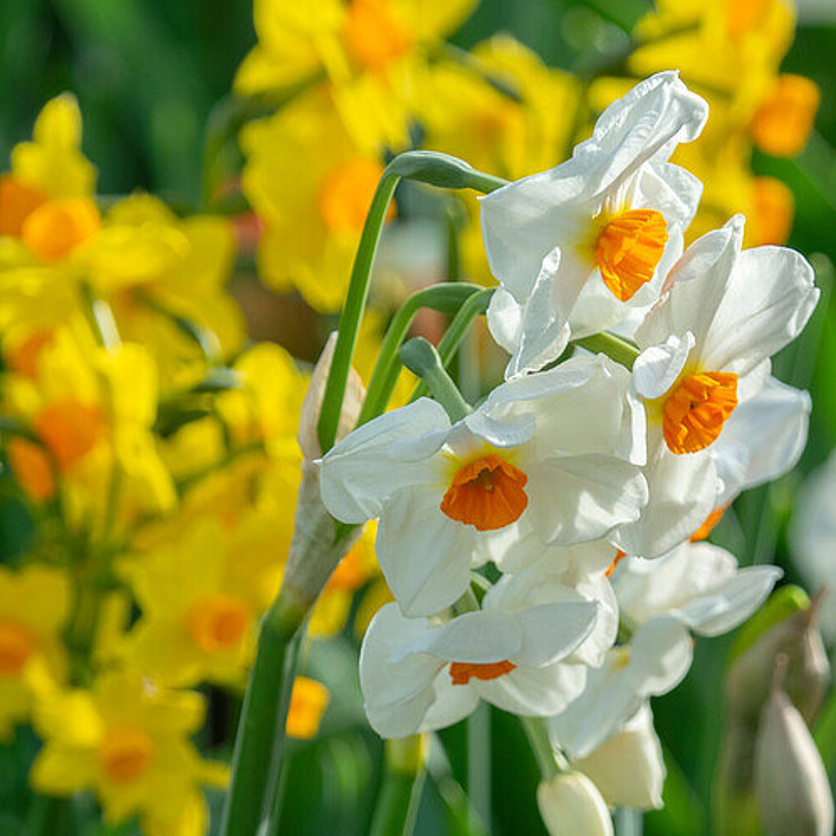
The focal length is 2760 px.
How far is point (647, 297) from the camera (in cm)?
34.9
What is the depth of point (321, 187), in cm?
50.4
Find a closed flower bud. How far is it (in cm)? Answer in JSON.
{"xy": [796, 831], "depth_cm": 43.6}
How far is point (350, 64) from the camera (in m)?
0.513
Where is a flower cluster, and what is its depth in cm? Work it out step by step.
Location: (583, 467)
Endpoints: (554, 833), (682, 84)
Apparent span = sqrt((682 - 554)**2 + (833 - 84)**2) = 760 px
Actual span ~ 9.6 cm
Distance from the camera = focal length * actual span / apparent span = 2760 * 9.6 / 760 = 34.9 cm
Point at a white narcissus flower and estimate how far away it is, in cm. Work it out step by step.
Location: (715, 381)
Endpoints: (660, 553), (741, 215)
Apparent span = sqrt((741 - 660)**2 + (553 - 215)**2) = 348 px
Actual span ~ 4.5 cm
Distance from the camera = focal length * actual span / apparent span = 2760 * 4.5 / 348 = 35.7 cm
